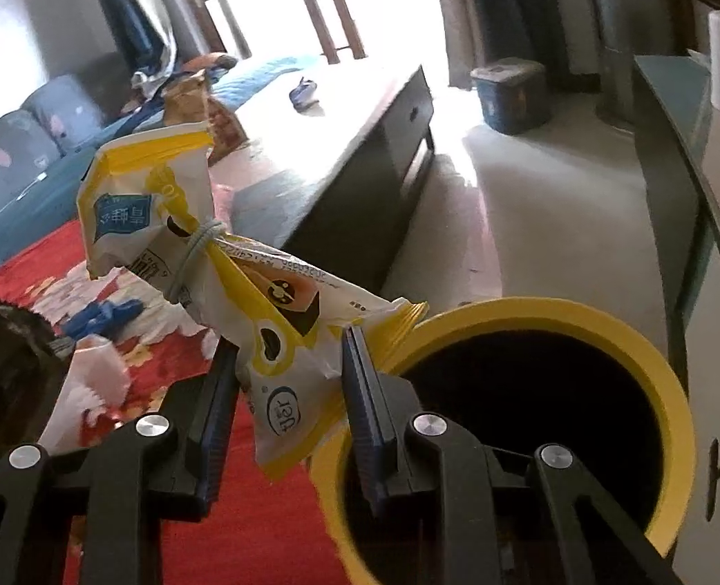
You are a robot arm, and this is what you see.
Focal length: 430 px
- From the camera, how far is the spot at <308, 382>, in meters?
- Estimated at 0.103 m.
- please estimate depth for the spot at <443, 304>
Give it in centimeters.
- It's 109.2 cm away.
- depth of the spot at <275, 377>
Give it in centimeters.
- Somewhere near 10.2 cm.
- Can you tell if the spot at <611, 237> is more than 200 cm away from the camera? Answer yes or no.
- No
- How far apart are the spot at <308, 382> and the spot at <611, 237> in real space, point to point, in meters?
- I'd say 1.210 m.
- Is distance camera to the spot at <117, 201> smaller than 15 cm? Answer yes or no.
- Yes
